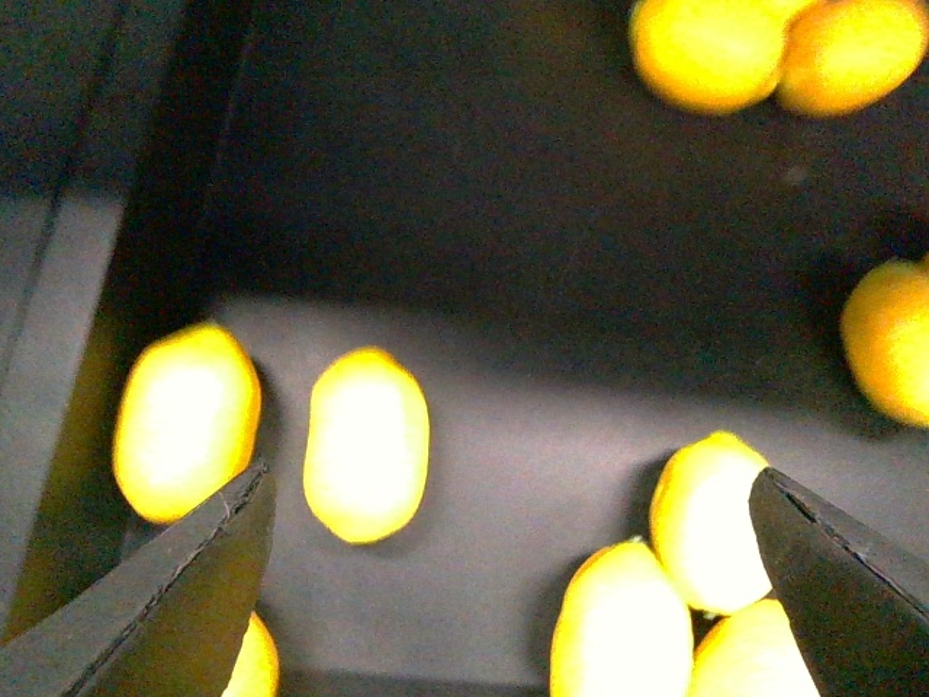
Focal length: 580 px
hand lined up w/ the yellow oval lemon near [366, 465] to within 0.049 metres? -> no
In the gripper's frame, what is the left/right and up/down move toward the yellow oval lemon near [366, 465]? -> 0.049 metres left; 0.088 metres down
